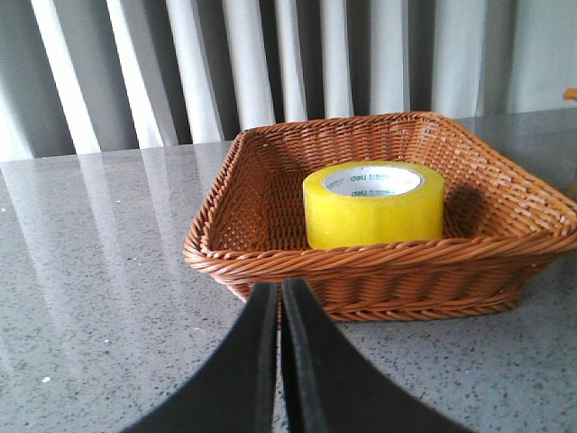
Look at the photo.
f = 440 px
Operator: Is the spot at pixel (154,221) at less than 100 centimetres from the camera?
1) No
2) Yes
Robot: 2
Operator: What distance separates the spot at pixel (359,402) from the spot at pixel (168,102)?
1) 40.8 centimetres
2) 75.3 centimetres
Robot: 2
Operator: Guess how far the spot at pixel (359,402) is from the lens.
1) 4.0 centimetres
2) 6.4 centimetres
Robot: 2
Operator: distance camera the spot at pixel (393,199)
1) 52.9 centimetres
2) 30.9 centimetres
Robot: 2
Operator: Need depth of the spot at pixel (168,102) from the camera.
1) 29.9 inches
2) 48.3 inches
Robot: 1
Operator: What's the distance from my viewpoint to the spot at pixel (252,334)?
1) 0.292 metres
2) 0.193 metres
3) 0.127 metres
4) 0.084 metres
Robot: 4
